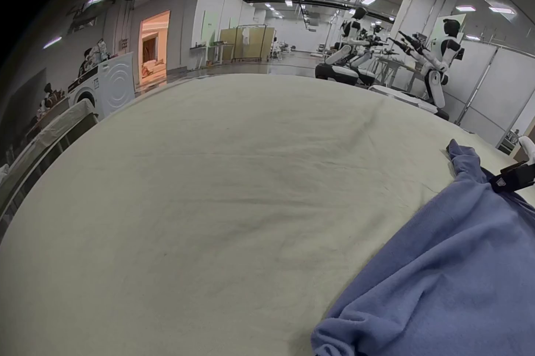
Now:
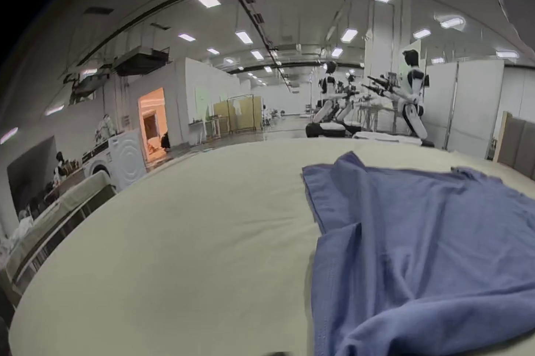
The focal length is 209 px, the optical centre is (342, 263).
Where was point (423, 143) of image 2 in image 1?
[438, 112]
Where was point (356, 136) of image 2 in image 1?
[374, 88]
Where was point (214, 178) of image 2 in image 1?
[200, 116]
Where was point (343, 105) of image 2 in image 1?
[361, 52]
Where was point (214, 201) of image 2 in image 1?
[194, 154]
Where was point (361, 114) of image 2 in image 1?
[378, 65]
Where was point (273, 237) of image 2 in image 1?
[278, 243]
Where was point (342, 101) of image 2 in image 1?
[361, 49]
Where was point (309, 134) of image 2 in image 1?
[318, 75]
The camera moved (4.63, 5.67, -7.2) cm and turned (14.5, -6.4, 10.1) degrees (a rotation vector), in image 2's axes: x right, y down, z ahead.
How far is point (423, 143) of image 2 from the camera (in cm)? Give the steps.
Same point in image 1: (438, 112)
Lens distortion: too large to triangulate
Depth ≈ 218.4 cm
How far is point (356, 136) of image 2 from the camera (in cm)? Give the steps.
Same point in image 1: (374, 88)
Lens distortion: too large to triangulate
Depth ≈ 125.3 cm
